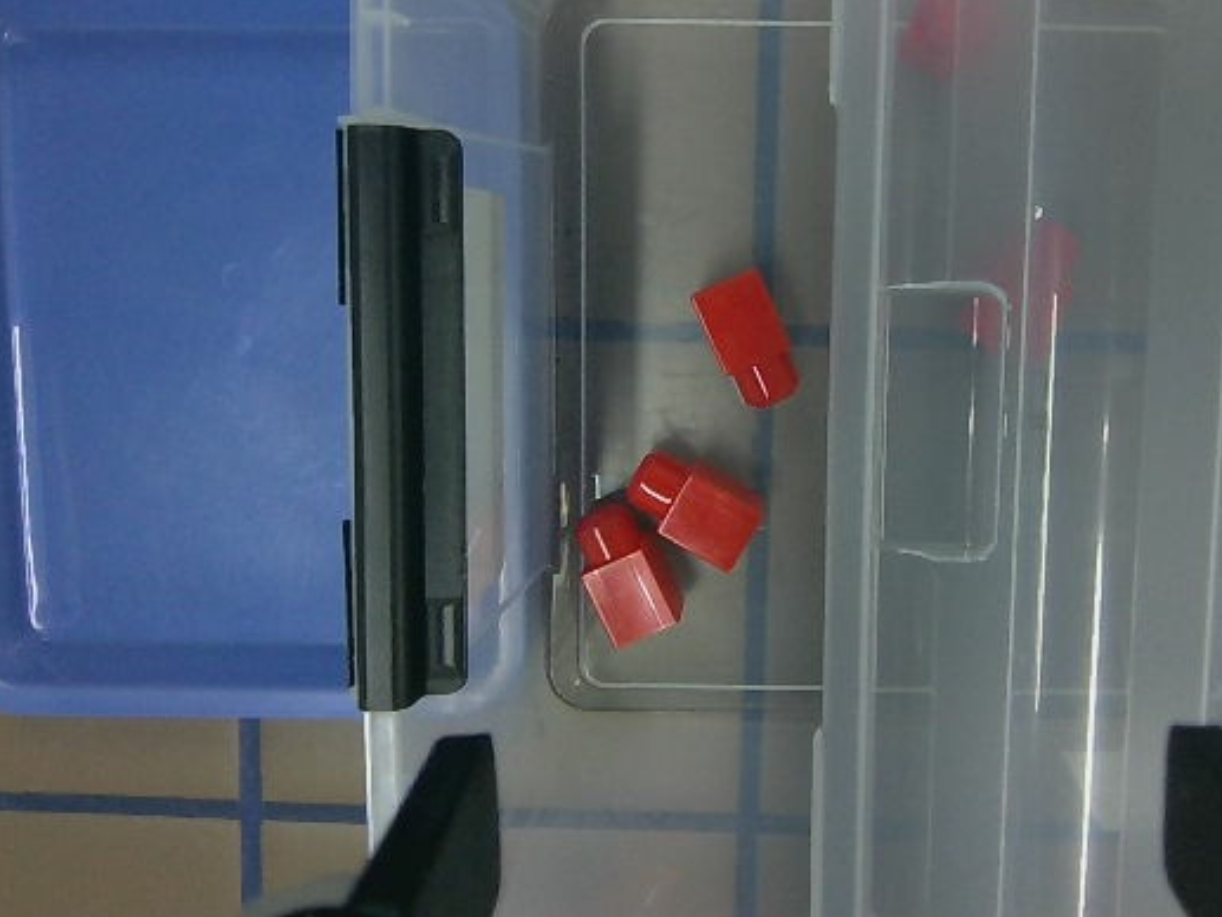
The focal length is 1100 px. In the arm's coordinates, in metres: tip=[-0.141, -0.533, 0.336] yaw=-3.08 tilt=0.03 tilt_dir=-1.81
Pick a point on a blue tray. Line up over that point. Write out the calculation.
Blue tray: pixel (161, 379)
Where the gripper would land: (765, 426)
Error right in the image ≈ -0.273 m
Error up in the image ≈ 0.027 m
Image right, in the arm's axes = (cos(yaw), sin(yaw)) = (cos(-3.08), sin(-3.08)) = (-0.998, -0.062)
Image up, in the arm's axes = (-sin(yaw), cos(yaw)) = (0.062, -0.998)
Move = error right * image right + error up * image up = -0.273 * (-0.998, -0.062) + 0.027 * (0.062, -0.998) = (0.274, -0.010) m
New position = tip + move = (-0.141, -0.533) + (0.274, -0.010) = (0.133, -0.543) m
Length of the move = sqrt(0.274^2 + (-0.010)^2) = 0.274 m
Lined up before moving (within 0.02 m)? 0.274 >= 0.02, so no
